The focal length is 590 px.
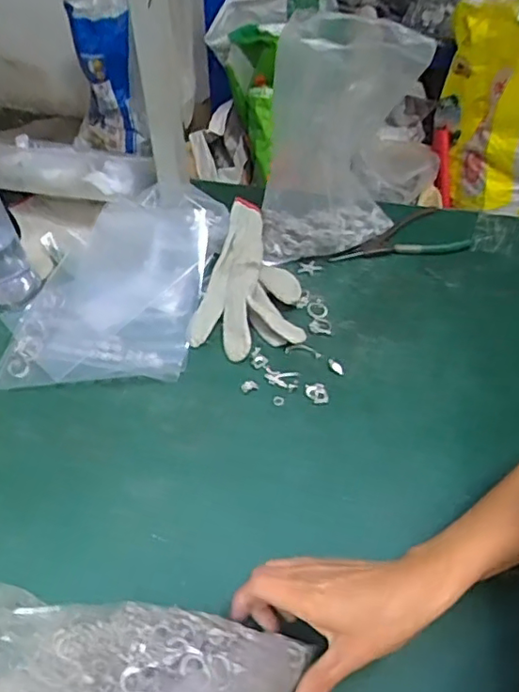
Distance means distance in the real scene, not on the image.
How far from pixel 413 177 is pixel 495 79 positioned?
0.27 m

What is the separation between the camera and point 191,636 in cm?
35.9

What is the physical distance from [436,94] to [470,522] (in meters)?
1.46

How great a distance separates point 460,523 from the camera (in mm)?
402

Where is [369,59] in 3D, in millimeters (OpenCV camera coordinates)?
(103, -265, 557)

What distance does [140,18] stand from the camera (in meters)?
0.61

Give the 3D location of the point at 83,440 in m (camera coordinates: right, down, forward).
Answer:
(-0.164, 0.089, 0.547)

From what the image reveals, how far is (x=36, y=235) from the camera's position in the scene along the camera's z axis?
78.2 centimetres

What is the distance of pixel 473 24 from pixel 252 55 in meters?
0.55

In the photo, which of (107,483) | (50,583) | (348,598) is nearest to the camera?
(348,598)

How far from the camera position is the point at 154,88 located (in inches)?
26.41

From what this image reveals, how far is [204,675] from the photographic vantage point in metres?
0.34

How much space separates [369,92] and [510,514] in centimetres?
42.1

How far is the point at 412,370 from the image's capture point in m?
0.59

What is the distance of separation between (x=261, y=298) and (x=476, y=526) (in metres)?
0.34

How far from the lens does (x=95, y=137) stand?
223.6 centimetres

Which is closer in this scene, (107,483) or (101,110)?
(107,483)

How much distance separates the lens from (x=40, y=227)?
0.78 metres

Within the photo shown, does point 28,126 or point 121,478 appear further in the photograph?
point 28,126

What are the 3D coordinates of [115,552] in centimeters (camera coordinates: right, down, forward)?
(-11.9, 17.0, 47.8)

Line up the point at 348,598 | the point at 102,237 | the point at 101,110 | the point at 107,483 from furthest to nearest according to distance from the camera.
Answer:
the point at 101,110 > the point at 102,237 > the point at 107,483 > the point at 348,598

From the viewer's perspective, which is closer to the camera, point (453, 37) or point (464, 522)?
point (464, 522)

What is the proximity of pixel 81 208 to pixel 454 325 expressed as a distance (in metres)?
0.47
